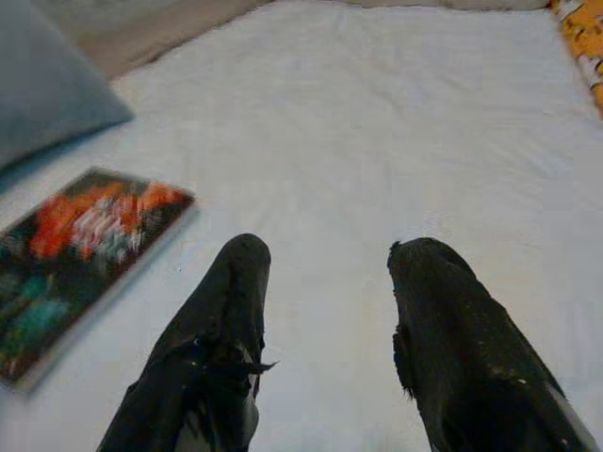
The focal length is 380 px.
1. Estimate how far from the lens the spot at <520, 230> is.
0.358 meters
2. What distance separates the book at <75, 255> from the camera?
0.329 meters
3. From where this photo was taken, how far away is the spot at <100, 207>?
0.374 meters
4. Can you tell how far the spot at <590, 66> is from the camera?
0.615 meters
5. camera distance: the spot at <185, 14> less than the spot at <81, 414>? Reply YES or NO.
NO
